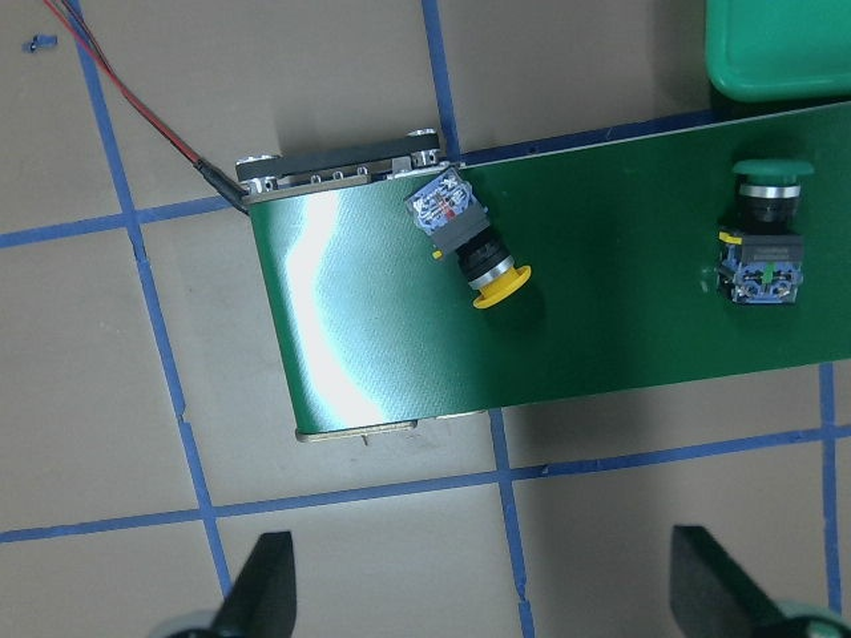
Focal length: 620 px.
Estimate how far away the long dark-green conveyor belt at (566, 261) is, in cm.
37.6
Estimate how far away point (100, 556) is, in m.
0.511
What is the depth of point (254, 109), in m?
0.426
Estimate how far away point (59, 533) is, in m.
0.508
